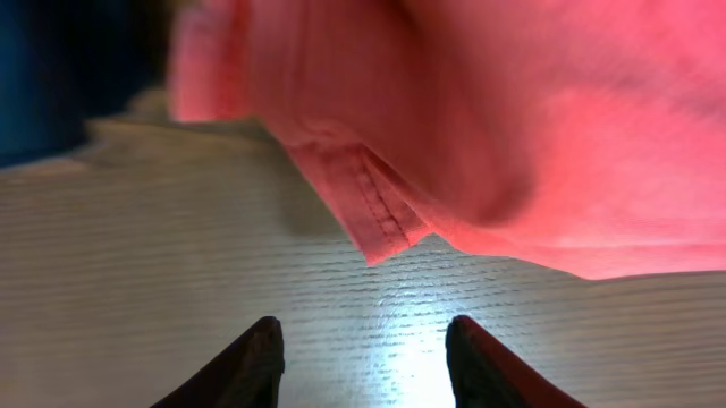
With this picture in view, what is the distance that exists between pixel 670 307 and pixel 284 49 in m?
0.18

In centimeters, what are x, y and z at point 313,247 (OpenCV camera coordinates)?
(-2.2, 1.8, 15.2)

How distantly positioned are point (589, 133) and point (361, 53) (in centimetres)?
7.1

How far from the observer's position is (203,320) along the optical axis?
15.9cm

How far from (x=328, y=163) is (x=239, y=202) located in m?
0.04

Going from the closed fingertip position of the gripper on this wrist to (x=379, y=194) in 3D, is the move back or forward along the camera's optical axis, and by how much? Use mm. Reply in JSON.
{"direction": "forward", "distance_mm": 47}

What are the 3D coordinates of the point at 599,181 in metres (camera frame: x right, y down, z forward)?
(0.070, -0.007, 0.109)

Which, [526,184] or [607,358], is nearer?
[526,184]

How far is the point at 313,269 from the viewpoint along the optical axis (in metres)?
0.15

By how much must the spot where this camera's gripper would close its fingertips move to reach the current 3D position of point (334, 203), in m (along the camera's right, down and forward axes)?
(-0.012, -0.034, 0.051)

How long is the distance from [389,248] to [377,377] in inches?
2.39

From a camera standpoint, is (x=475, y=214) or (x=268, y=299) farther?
(x=268, y=299)

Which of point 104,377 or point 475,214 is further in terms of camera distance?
point 104,377

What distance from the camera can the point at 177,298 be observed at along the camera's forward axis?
157 millimetres

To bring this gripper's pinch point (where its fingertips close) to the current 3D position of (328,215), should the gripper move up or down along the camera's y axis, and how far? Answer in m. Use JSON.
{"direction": "up", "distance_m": 0.029}

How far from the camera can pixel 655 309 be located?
15.4cm

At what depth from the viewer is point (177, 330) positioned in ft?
0.52

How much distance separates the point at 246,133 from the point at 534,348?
0.493 ft

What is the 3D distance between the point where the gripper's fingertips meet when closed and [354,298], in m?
0.06

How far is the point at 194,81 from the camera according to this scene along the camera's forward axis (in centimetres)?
12.1

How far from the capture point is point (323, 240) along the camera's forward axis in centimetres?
15.1

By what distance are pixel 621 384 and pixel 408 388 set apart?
0.305 feet

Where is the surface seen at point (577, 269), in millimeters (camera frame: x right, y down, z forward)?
(81, 25, 139)

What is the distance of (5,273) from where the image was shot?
15.7cm

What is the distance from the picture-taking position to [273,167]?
0.15 meters
